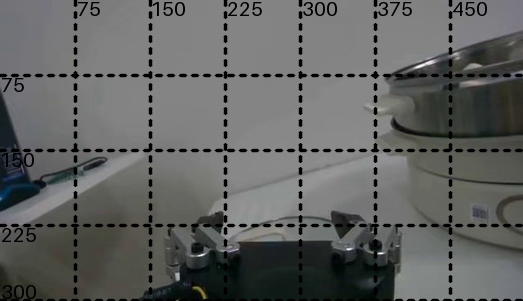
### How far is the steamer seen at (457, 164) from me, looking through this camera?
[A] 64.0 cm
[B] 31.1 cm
B

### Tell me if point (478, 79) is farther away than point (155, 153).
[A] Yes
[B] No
B

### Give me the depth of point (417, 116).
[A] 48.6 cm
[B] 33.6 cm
B

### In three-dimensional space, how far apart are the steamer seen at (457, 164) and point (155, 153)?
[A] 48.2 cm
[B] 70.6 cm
B

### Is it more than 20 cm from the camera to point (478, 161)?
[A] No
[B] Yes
B

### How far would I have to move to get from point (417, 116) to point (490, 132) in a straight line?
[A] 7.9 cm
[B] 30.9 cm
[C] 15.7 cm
A

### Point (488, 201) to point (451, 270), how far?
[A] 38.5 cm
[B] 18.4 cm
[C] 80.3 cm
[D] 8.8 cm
D

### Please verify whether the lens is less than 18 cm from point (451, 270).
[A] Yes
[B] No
B

